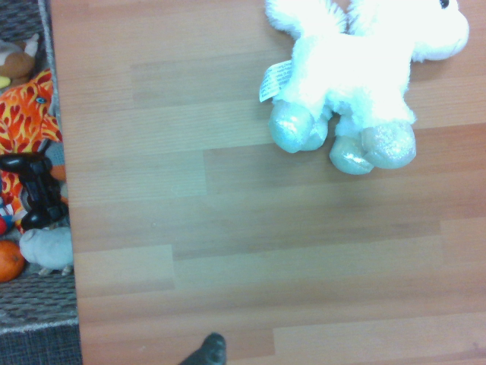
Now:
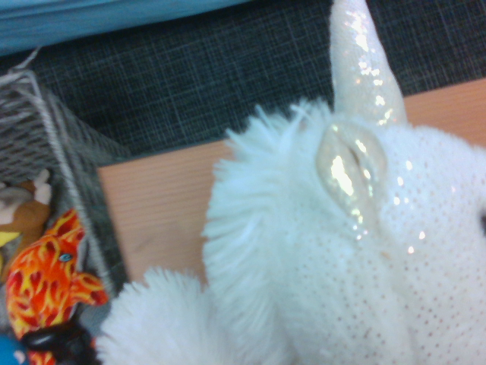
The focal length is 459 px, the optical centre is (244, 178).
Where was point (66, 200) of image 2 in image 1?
[47, 62]
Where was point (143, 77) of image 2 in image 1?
out of view
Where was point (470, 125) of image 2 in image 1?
out of view
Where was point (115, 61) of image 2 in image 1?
out of view
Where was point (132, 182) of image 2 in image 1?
out of view
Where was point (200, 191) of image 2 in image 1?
out of view
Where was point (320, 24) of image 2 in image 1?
out of view
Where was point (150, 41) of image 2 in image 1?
out of view
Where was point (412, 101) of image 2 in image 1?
out of view
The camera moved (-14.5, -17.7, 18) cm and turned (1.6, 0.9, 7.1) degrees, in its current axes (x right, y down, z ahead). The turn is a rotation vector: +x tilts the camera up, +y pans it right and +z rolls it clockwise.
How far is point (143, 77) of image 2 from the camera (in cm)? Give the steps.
Match in image 1: out of view, so can't triangulate
Depth ≈ 58.6 cm
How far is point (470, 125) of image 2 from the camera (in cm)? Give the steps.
Match in image 1: out of view, so can't triangulate
Depth ≈ 25.5 cm
